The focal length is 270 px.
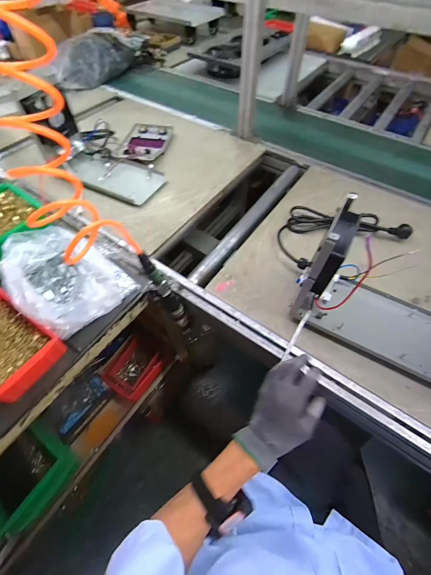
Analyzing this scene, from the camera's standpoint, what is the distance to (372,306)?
2.054 feet

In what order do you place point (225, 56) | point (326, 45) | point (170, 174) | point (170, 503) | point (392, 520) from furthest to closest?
point (326, 45) > point (225, 56) > point (392, 520) > point (170, 174) > point (170, 503)

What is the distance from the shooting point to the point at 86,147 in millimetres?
902

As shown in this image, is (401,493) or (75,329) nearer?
(75,329)

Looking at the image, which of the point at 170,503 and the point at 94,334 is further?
the point at 94,334

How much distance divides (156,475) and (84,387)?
58.6 centimetres

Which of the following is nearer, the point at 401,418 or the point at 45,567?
the point at 401,418

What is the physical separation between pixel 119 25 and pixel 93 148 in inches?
62.27

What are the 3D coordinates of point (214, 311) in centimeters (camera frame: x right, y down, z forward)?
(-0.3, 5.3, 59.5)

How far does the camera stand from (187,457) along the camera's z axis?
3.882 feet

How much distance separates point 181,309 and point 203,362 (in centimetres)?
67.3

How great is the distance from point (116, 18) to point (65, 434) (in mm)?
2444

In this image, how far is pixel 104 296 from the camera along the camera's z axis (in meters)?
0.569

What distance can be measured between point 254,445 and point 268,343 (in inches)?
7.79

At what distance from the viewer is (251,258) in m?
0.675

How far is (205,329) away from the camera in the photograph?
1216mm

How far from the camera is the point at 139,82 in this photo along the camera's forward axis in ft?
4.416

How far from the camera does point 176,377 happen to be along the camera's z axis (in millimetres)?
1241

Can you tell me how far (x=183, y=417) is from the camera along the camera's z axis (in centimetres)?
122.3

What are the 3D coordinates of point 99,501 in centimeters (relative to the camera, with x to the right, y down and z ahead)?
(-44.3, 82.1, 105.0)

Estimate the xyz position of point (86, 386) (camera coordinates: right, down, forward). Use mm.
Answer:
(-403, 307, 849)

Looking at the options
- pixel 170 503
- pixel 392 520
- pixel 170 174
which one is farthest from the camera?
pixel 392 520

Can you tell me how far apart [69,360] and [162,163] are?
0.649 metres
